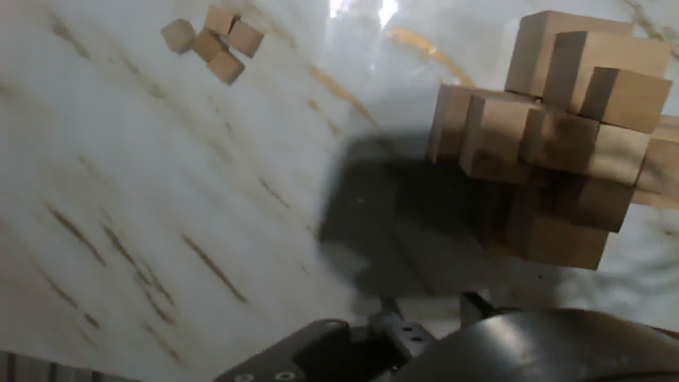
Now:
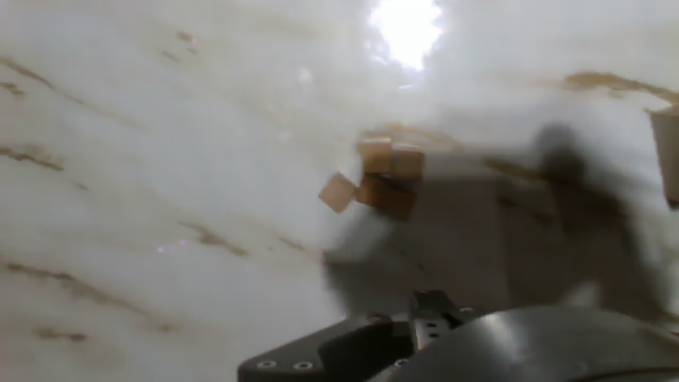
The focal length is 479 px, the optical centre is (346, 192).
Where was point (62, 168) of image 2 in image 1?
out of view
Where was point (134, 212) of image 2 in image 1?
out of view
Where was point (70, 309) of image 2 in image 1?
out of view
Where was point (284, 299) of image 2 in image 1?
[108, 108]
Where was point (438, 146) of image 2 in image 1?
[276, 36]
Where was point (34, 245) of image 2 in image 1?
out of view
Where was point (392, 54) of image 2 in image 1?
out of view
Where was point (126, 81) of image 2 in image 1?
out of view
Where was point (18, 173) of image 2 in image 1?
out of view
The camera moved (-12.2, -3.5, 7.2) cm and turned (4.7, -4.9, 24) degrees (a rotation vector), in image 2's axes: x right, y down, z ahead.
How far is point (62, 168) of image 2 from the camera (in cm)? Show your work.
Match in image 1: out of view, so can't triangulate
Depth by eye: about 33.0 cm
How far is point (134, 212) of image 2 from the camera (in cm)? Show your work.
Match in image 1: out of view, so can't triangulate
Depth by eye: about 33.4 cm
